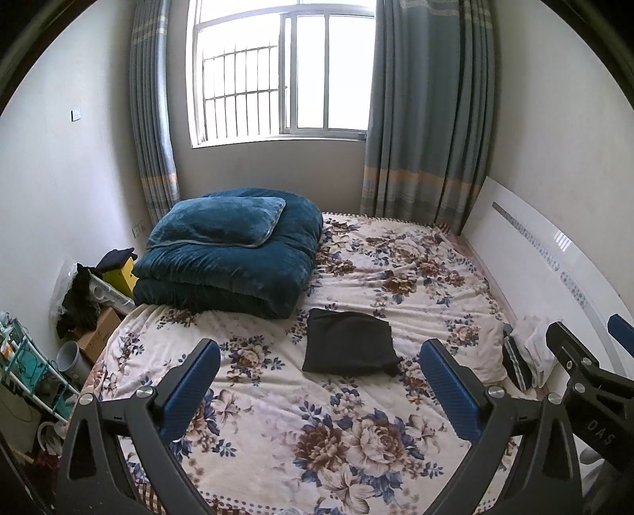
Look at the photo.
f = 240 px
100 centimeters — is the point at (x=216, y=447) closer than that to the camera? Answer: Yes.
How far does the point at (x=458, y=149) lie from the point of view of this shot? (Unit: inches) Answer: 51.3 inches.
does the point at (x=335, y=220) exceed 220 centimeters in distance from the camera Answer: No.
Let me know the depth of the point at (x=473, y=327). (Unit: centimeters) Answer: 84.6 centimeters.
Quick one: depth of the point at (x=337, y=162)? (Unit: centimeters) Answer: 161.2 centimeters.
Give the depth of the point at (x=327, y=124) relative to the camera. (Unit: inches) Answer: 61.7 inches.
